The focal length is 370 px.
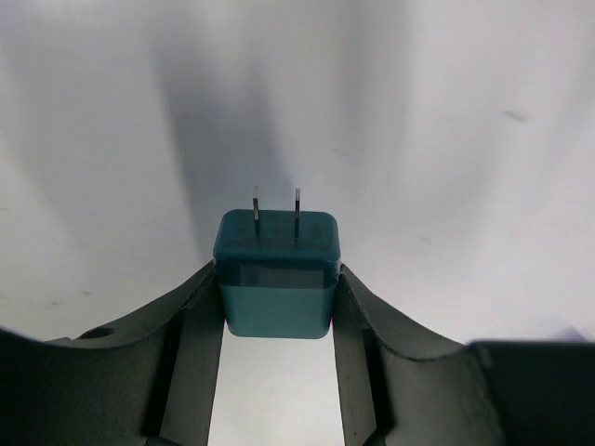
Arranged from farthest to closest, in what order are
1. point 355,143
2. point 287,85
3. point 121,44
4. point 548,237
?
1. point 548,237
2. point 355,143
3. point 287,85
4. point 121,44

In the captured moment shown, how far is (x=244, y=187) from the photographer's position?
156 mm

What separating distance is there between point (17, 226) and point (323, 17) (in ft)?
0.464

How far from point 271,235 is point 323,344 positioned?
0.149 m

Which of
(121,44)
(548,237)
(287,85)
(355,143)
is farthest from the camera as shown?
(548,237)

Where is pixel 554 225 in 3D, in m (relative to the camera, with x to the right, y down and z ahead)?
(0.161, 0.000, 0.224)

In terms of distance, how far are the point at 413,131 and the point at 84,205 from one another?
14.0 centimetres

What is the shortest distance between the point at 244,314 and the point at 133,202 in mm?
66

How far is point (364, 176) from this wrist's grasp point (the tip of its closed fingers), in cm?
5.8

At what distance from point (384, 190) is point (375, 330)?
0.108m

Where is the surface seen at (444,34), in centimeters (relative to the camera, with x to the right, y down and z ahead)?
(5.6, -7.2, 13.5)

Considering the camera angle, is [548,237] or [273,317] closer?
[273,317]

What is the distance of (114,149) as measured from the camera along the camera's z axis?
13.3 cm

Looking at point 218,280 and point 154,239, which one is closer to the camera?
point 218,280

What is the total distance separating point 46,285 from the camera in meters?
0.164

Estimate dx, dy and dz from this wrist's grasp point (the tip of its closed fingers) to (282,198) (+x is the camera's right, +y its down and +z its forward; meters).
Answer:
(0.000, -0.030, 0.015)

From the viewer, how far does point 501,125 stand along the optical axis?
16.7cm

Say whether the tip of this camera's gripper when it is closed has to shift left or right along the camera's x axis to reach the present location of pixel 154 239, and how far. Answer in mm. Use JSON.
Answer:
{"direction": "left", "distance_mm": 57}

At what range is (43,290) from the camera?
0.542ft

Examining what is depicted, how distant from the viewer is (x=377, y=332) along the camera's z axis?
0.077 m

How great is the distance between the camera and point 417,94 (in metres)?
0.148

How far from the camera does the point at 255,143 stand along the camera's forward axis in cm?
14.5

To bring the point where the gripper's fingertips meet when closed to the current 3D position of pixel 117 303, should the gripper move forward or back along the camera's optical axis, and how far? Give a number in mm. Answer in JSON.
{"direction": "forward", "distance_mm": 31}

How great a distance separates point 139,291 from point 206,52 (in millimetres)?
118

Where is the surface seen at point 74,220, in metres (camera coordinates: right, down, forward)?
(-0.090, -0.002, 0.147)

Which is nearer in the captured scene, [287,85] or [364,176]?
[287,85]

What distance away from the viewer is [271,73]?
13.0 centimetres
